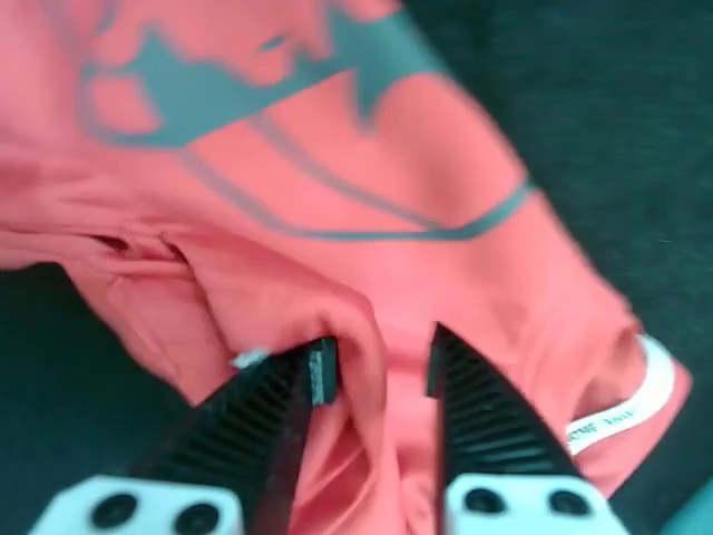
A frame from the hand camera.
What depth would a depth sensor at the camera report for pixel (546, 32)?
About 13.1 centimeters
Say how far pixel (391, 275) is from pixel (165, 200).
About 6.7 centimeters
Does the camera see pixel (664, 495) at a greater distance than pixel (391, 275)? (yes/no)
Yes
